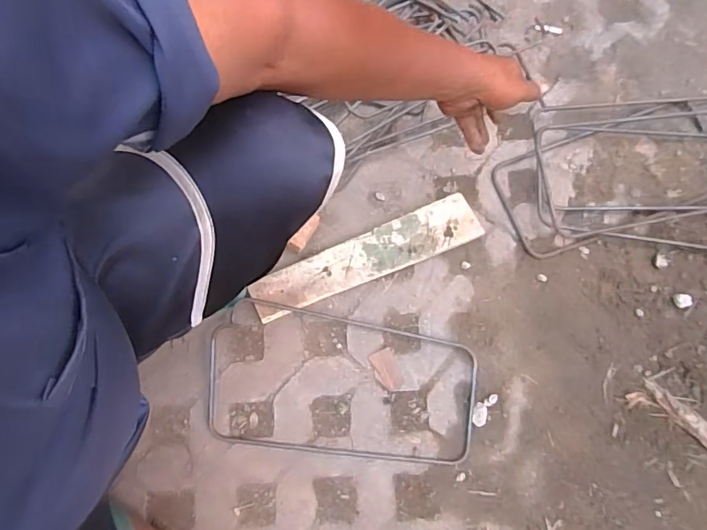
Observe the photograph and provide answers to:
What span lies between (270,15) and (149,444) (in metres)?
0.566

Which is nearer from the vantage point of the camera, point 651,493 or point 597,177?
point 651,493

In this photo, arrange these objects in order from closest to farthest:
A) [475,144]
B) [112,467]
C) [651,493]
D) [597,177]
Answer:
1. [112,467]
2. [475,144]
3. [651,493]
4. [597,177]

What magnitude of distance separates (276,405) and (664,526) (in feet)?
1.740

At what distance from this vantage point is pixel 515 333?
720 millimetres

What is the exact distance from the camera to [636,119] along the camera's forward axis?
78.0 cm

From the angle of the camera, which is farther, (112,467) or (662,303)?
(662,303)

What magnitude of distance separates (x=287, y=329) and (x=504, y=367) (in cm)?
31.0

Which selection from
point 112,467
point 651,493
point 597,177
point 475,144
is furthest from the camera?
point 597,177

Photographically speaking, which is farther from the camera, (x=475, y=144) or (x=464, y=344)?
(x=464, y=344)

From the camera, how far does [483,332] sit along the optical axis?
71.6cm

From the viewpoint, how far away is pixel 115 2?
20.8cm

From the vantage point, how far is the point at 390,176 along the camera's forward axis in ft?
2.513

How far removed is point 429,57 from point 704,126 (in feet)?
1.994

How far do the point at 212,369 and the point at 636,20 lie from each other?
88.7 cm

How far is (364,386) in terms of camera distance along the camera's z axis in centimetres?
68.2

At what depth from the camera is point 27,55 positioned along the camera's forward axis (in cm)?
17.5

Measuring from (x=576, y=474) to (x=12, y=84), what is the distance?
74.7 centimetres

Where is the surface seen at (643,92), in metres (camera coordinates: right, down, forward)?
(0.465, -0.278, 0.827)

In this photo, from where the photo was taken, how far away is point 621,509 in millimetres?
674

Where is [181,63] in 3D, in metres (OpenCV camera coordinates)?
(-0.089, -0.103, 0.245)

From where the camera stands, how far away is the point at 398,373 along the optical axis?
0.690m

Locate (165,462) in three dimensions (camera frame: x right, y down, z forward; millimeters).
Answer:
(-252, 263, 635)
